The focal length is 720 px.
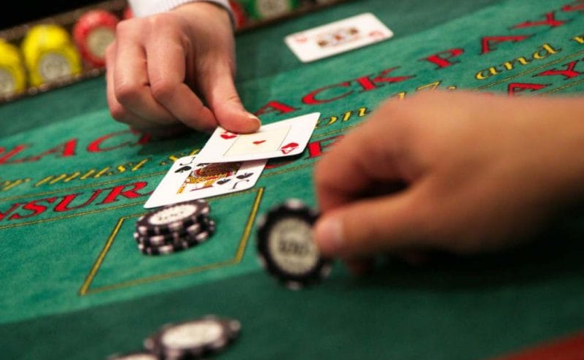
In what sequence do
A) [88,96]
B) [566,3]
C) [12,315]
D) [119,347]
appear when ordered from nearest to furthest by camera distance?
[119,347] < [12,315] < [566,3] < [88,96]

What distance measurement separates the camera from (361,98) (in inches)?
76.1

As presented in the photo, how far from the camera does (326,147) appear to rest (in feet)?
5.39

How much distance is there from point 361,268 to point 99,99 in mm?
2008

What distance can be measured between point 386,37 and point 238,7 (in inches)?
45.0

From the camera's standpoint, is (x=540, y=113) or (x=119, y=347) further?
(x=119, y=347)

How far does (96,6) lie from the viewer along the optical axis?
4.20m

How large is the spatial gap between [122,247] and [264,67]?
1.25m

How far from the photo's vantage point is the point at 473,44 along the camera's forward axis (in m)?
2.11

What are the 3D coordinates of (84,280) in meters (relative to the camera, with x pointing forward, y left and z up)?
(1.38, 0.40, -0.19)

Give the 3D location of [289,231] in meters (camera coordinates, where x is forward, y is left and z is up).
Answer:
(1.11, 0.00, -0.08)

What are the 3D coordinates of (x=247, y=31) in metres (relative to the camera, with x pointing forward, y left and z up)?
(3.15, 0.19, 0.65)

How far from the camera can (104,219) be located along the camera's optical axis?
1635 mm

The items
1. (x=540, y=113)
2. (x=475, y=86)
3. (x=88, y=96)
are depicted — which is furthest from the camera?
(x=88, y=96)

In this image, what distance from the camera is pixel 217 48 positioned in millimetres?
2168

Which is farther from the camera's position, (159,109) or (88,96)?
(88,96)

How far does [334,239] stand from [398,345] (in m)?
0.18

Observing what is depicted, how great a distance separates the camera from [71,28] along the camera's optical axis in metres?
4.15

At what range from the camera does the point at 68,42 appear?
11.9ft

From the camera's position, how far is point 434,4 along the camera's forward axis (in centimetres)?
270

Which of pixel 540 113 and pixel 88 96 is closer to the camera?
pixel 540 113

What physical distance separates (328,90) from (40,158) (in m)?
0.95

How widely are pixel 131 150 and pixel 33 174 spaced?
0.32 m
